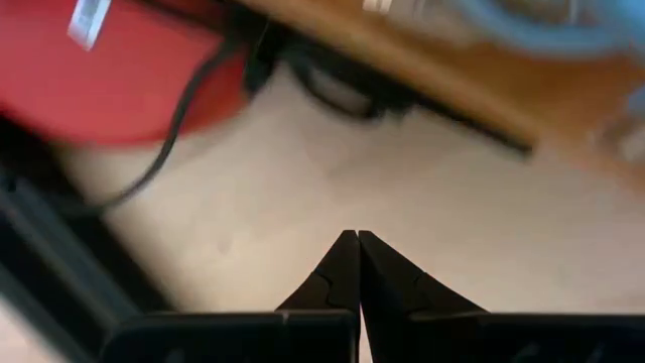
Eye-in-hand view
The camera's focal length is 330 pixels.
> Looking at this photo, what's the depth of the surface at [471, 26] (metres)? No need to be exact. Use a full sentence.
The surface at [471, 26] appears at a camera distance of 0.11 m.
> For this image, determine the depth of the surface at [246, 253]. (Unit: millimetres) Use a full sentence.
The z-distance from the camera to the surface at [246, 253] is 170 mm.
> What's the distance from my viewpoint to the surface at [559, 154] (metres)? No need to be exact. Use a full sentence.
The camera sees the surface at [559, 154] at a depth of 0.12 m.
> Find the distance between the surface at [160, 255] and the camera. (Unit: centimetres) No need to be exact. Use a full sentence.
The distance from the camera to the surface at [160, 255] is 18 cm.
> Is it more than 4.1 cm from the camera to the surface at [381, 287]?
yes
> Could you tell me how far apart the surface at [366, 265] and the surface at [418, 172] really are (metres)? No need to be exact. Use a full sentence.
From the surface at [366, 265] to the surface at [418, 172] it is 0.06 m.
